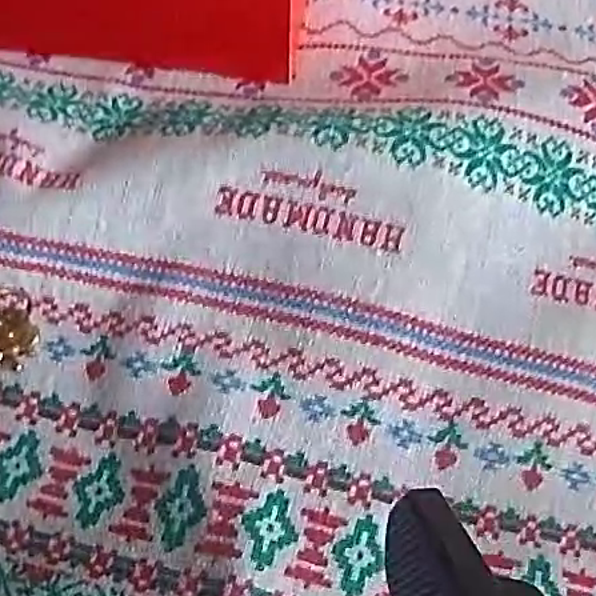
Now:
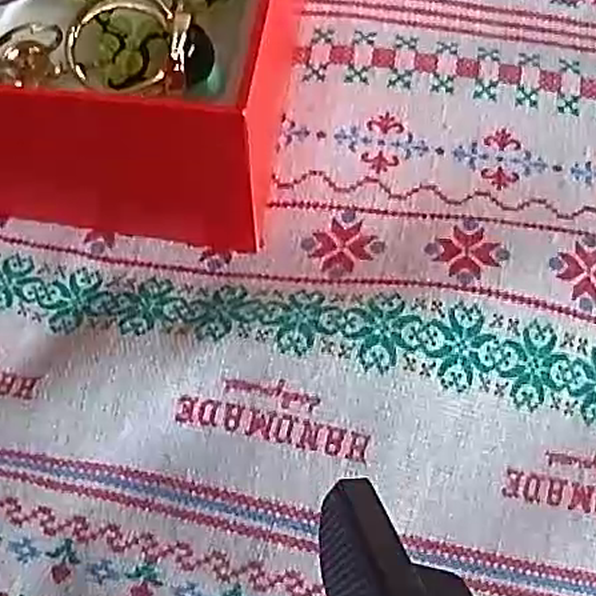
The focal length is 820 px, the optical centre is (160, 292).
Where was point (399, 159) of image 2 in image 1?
[418, 14]
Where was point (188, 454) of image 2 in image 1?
[228, 244]
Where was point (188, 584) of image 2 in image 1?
[227, 371]
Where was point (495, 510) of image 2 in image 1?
[526, 305]
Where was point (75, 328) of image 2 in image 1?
[117, 137]
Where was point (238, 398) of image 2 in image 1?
[276, 189]
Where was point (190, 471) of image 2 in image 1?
[229, 261]
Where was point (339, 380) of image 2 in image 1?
[373, 173]
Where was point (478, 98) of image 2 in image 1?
out of view
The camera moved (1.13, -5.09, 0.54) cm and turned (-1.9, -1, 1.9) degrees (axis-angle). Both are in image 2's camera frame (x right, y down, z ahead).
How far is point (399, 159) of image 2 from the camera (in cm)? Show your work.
In image 1: (418, 14)
Lens distortion: too large to triangulate
Estimated depth: about 19.5 cm
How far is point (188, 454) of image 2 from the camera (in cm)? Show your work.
In image 1: (228, 244)
Lens distortion: small
Corrected for the turn = (228, 244) rotated by (1.9, 1, -1.9) degrees = (241, 214)
Parallax in y = 214 - 454 = -240 px
Pixels from centre = 214 - 292 = -78 px
Depth = (focal length * move down - pixels from centre * move ahead) / parallax = (820 * (-5.09) - (-78) * 0.54) / (-240) = (-4173.8 - (-42.12)) / (-240) = -4131.68 / (-240) = 17.2 cm
